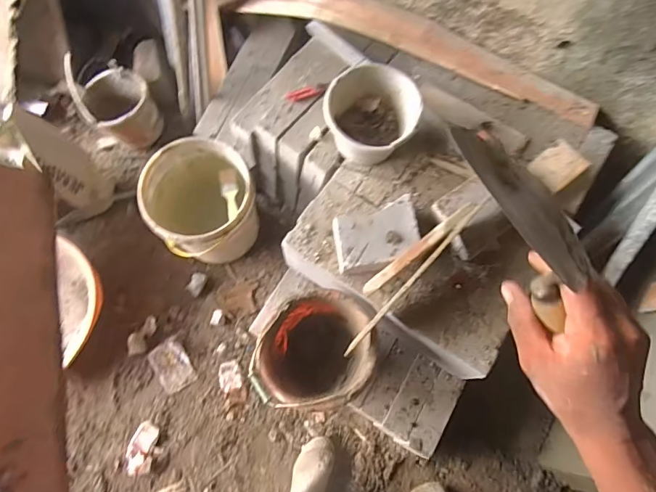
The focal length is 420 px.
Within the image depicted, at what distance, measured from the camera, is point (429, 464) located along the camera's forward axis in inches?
51.25

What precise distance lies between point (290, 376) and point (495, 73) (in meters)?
1.071

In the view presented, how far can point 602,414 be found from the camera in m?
0.302

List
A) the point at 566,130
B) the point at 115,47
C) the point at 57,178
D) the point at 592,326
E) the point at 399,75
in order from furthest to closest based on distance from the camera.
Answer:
the point at 115,47 → the point at 57,178 → the point at 566,130 → the point at 399,75 → the point at 592,326

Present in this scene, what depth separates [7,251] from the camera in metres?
0.528

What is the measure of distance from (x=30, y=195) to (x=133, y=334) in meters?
0.949

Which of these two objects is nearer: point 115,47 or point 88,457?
point 88,457

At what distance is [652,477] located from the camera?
30.2 cm

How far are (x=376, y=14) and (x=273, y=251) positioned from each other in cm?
83.8

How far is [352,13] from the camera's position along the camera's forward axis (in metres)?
1.303

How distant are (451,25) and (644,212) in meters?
0.761

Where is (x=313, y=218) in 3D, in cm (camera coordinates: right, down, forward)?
(-3.9, -7.4, 112.2)

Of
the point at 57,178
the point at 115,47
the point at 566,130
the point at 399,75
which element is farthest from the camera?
the point at 115,47

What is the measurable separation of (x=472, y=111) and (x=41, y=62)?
1503 mm

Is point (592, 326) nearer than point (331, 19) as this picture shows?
Yes

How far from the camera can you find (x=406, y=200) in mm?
1059

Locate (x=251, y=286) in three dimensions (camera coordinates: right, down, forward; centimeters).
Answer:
(-26.6, 14.0, 147.1)

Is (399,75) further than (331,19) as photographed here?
No

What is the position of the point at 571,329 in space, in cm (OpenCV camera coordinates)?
(17.7, 6.0, 30.8)

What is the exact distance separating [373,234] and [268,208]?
0.619 m

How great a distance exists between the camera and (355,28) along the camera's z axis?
4.258ft

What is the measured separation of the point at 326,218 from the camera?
3.686ft

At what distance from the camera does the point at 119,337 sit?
54.90 inches
